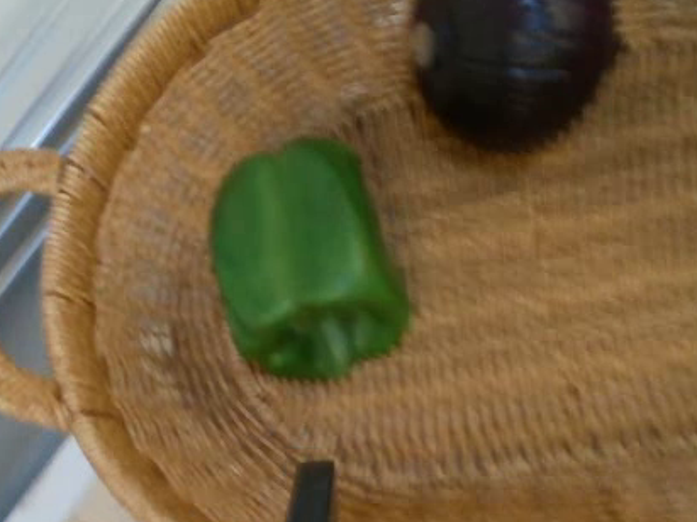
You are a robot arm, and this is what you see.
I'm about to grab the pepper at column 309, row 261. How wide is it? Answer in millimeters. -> roughly 60 mm
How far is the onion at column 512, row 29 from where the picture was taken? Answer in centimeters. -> roughly 35.0 cm
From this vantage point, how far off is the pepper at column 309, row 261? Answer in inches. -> roughly 13.9 in
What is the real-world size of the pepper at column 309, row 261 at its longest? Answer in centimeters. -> roughly 8.9 cm
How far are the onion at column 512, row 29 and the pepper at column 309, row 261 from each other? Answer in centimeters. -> roughly 10.5 cm
